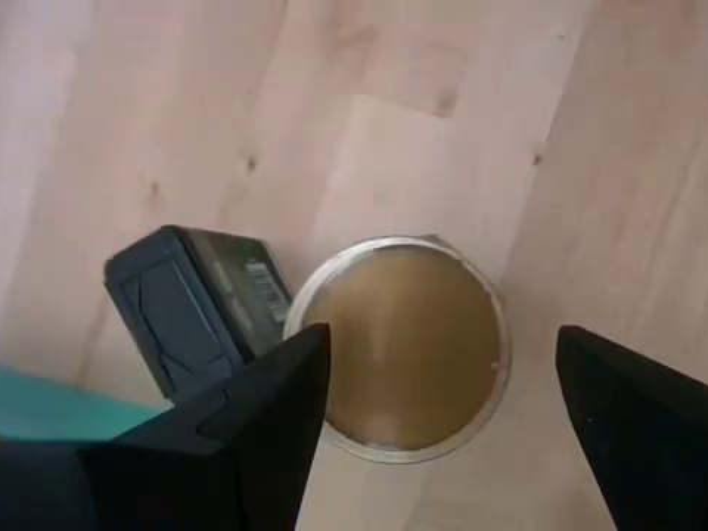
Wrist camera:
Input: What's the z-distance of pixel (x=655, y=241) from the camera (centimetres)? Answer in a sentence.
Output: From the lens, pixel (x=655, y=241) is about 20.8 centimetres away.
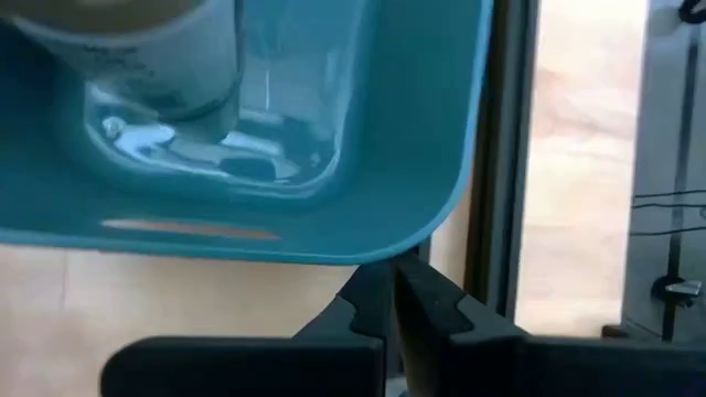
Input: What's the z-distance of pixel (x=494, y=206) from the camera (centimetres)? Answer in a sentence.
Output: From the lens, pixel (x=494, y=206) is about 18.5 centimetres away.
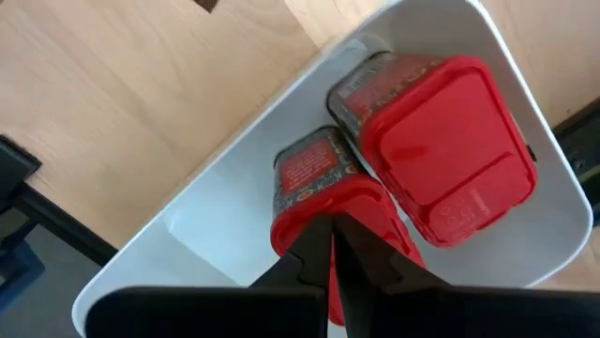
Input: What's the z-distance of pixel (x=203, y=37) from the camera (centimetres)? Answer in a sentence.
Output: From the lens, pixel (x=203, y=37) is about 15.9 centimetres away.
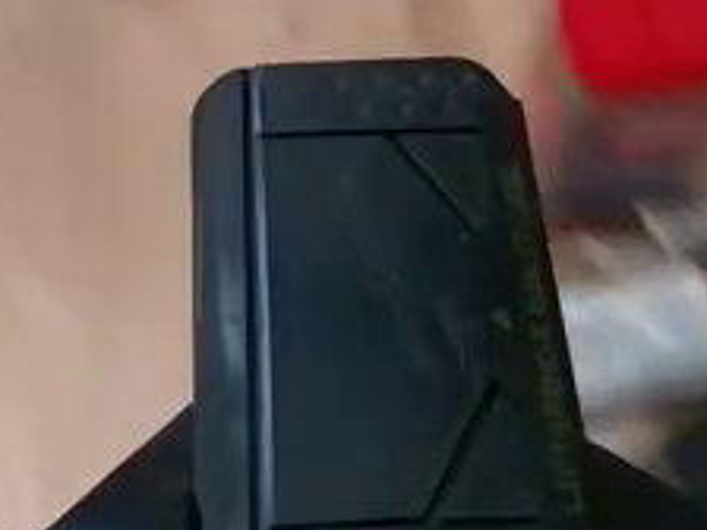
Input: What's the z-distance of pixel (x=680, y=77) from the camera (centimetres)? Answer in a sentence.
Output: From the lens, pixel (x=680, y=77) is about 31.4 centimetres away.
